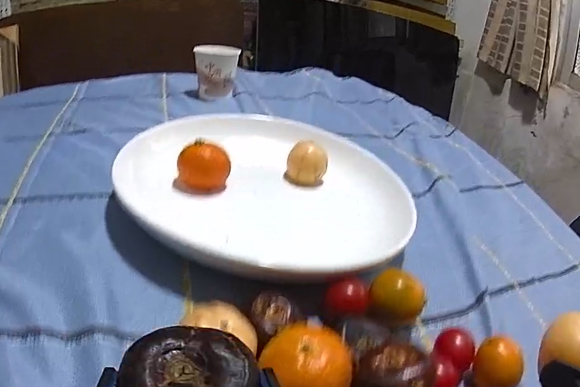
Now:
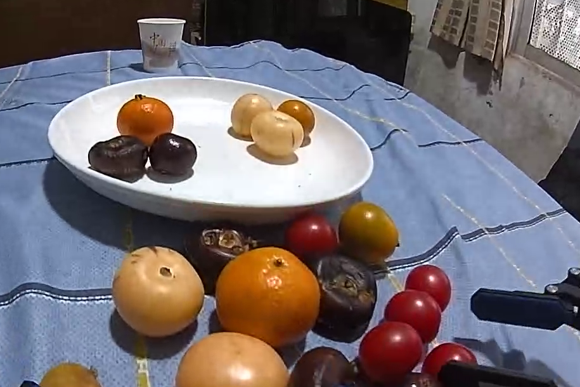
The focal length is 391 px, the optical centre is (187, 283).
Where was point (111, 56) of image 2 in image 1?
[166, 80]
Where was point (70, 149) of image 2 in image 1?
[133, 192]
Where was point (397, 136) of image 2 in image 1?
[441, 184]
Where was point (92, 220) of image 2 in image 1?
[153, 264]
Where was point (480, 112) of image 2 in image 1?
[524, 142]
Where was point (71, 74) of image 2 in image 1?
[128, 98]
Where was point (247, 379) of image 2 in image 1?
out of view
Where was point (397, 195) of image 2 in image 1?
[438, 248]
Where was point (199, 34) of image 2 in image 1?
[251, 53]
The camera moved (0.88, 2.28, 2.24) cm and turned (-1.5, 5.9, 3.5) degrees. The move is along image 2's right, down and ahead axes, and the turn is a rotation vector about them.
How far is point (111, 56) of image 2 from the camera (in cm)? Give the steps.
Match in image 1: (166, 80)
Lens distortion: too large to triangulate
Estimated depth ≈ 59.9 cm
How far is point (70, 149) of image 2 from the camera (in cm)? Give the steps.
Match in image 1: (133, 192)
Lens distortion: too large to triangulate
Estimated depth ≈ 26.2 cm
